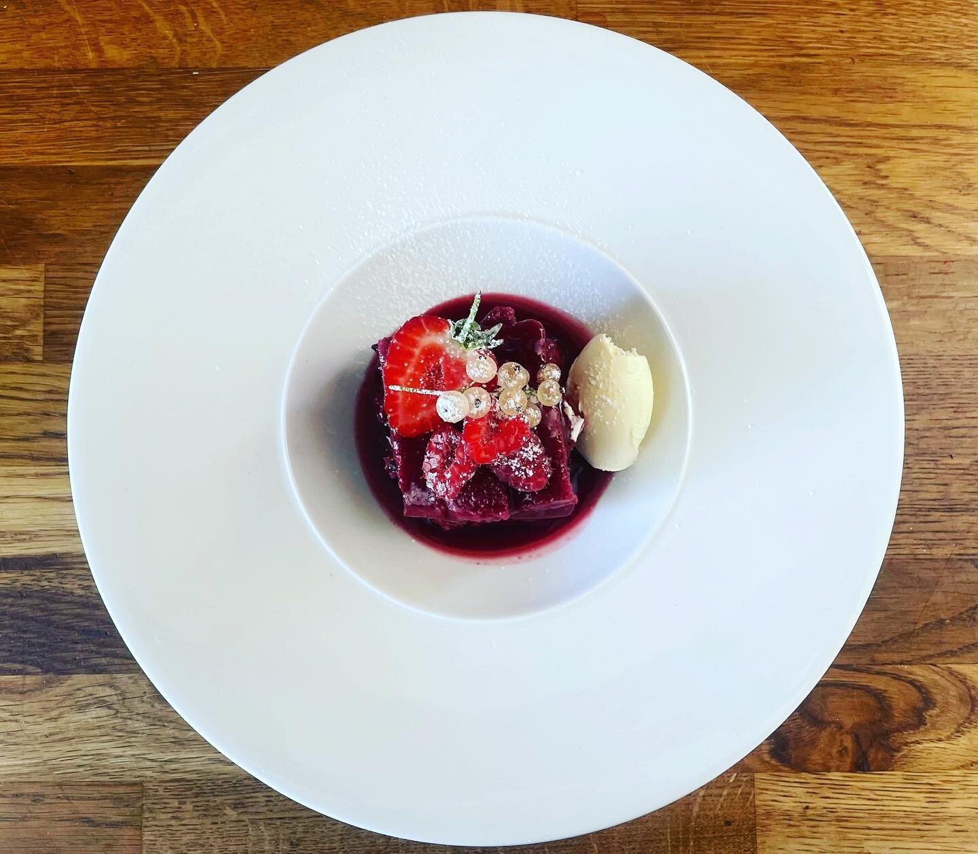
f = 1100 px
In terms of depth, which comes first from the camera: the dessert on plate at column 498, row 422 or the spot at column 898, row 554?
dessert on plate at column 498, row 422
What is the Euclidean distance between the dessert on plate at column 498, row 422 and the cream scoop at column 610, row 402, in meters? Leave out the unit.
0.045
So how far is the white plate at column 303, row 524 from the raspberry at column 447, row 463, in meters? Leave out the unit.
0.054
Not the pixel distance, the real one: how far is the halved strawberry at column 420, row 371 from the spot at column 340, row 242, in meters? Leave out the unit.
0.053
